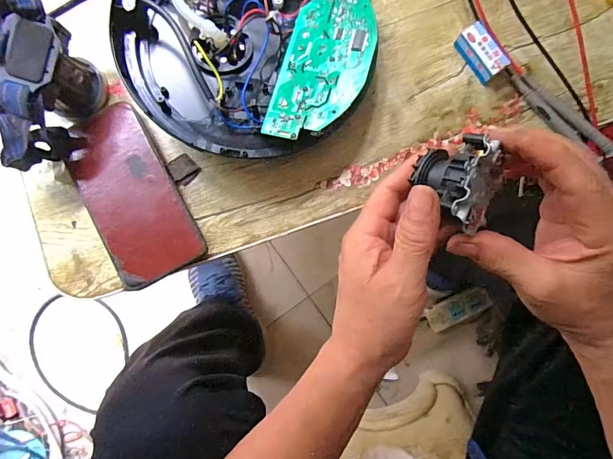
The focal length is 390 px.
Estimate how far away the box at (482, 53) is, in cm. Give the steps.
Endpoints: (464, 29), (498, 74)
True size ≈ 5.2 cm
Apparent size = √((498 − 464)² + (74 − 29)²) = 56 px
Distance = focal length × true size / apparent size = 390 × 5.2 / 56 = 36.2 cm
